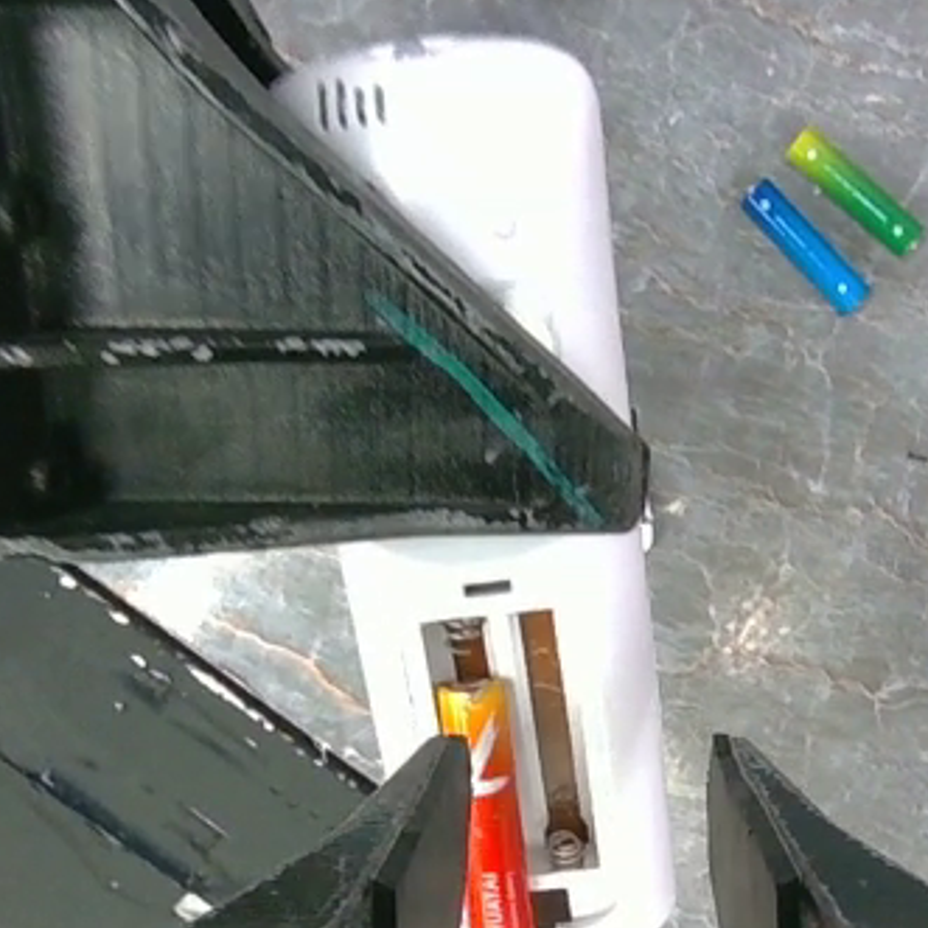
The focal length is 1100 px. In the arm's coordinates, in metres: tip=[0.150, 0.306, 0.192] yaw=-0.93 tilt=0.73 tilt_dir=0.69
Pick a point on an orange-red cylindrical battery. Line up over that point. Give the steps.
Orange-red cylindrical battery: at (472, 707)
Where the gripper would land: (589, 730)
Error right in the image ≈ -0.017 m
Error up in the image ≈ 0.005 m
Image right, in the arm's axes = (cos(yaw), sin(yaw)) = (cos(-0.93), sin(-0.93)) = (0.598, -0.802)
Image up, in the arm's axes = (-sin(yaw), cos(yaw)) = (0.802, 0.598)
Move = error right × image right + error up × image up = -0.017 × (0.598, -0.802) + 0.005 × (0.802, 0.598) = (-0.006, 0.017) m
New position = tip + move = (0.150, 0.306) + (-0.006, 0.017) = (0.144, 0.323) m
Distance to move = √((-0.006)² + 0.017²) = 0.018 m
Already lined up (within 0.02 m)? 0.018 < 0.02, so yes
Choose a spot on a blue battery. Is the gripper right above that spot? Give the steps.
Blue battery: at (778, 217)
Where the gripper would land: (589, 730)
Error right in the image ≈ 0.046 m
Error up in the image ≈ 0.105 m
Image right, in the arm's axes = (cos(yaw), sin(yaw)) = (cos(-0.93), sin(-0.93)) = (0.598, -0.802)
Image up, in the arm's axes = (-sin(yaw), cos(yaw)) = (0.802, 0.598)
Move = error right × image right + error up × image up = 0.046 × (0.598, -0.802) + 0.105 × (0.802, 0.598) = (0.112, 0.026) m
New position = tip + move = (0.150, 0.306) + (0.112, 0.026) = (0.262, 0.332) m
Distance to move = √(0.112² + 0.026²) = 0.115 m
Lined up (within 0.02 m)? 0.115 ≥ 0.02, so no
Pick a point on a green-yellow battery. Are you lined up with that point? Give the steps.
Green-yellow battery: at (814, 155)
Where the gripper would land: (589, 730)
Error right in the image ≈ 0.055 m
Error up in the image ≈ 0.121 m
Image right, in the arm's axes = (cos(yaw), sin(yaw)) = (cos(-0.93), sin(-0.93)) = (0.598, -0.802)
Image up, in the arm's axes = (-sin(yaw), cos(yaw)) = (0.802, 0.598)
Move = error right × image right + error up × image up = 0.055 × (0.598, -0.802) + 0.121 × (0.802, 0.598) = (0.130, 0.028) m
New position = tip + move = (0.150, 0.306) + (0.130, 0.028) = (0.280, 0.334) m
Distance to move = √(0.130² + 0.028²) = 0.133 m
Lined up (within 0.02 m)? 0.133 ≥ 0.02, so no
